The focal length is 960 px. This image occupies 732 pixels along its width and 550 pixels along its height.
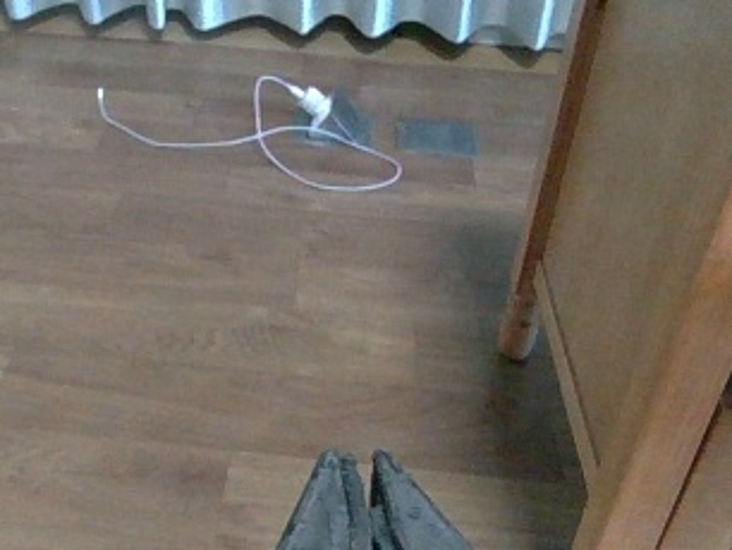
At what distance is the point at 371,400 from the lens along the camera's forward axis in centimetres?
93.5

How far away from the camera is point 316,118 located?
1.411 meters

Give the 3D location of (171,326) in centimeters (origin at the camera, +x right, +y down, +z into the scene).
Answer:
(-20.6, 5.4, 99.1)

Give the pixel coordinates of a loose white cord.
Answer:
[288,82]

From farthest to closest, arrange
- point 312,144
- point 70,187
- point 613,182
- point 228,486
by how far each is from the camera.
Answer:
point 312,144 > point 70,187 > point 228,486 > point 613,182

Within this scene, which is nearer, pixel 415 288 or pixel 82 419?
pixel 82 419

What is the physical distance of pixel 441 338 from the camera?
1034mm

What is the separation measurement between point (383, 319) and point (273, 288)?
12.9 centimetres

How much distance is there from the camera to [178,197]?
121.2 cm

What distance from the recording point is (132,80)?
149.2 cm

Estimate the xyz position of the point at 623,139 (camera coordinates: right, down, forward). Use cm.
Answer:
(17.4, -9.2, 68.2)

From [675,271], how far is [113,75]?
116.6cm

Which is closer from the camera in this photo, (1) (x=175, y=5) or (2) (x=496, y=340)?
(2) (x=496, y=340)

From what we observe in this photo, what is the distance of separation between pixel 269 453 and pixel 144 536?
14.5 cm

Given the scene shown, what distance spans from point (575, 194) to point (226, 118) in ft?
2.403

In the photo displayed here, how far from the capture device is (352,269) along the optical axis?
1123 mm

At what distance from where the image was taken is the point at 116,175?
48.81 inches

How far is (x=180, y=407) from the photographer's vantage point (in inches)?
35.18
